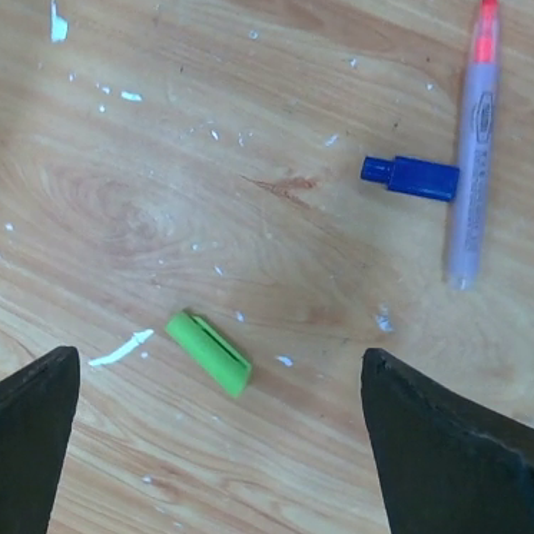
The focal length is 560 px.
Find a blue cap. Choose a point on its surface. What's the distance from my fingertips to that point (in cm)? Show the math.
Where the fingertips would meet: at (199, 360), depth ≈ 14.9 cm
Blue cap: at (404, 175), depth ≈ 20.1 cm
Ahead = object depth - fingertip depth = 20.1 - 14.9 = 5.2 cm
Right of the fingertips ≈ 7.2 cm
Down from the fingertips ≈ -6.0 cm
Straight-line distance = √(ahead² + right² + down²) = √(5.2² + 7.2² + (-6.0)²) = 10.7 cm
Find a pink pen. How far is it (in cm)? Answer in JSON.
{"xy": [480, 86], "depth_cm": 19.4}
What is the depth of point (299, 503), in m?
0.24
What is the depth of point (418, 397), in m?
0.11
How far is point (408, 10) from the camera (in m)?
0.20
